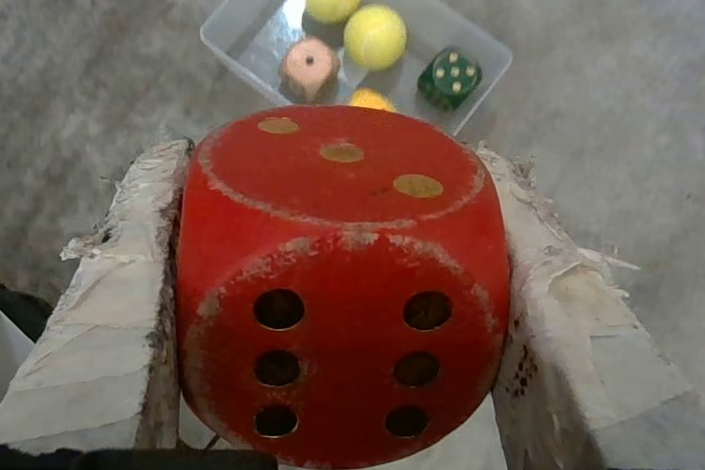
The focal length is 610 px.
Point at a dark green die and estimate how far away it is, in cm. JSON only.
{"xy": [450, 76], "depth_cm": 60.9}
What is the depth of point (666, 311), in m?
0.625
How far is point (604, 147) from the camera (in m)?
0.647
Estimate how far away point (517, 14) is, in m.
0.670
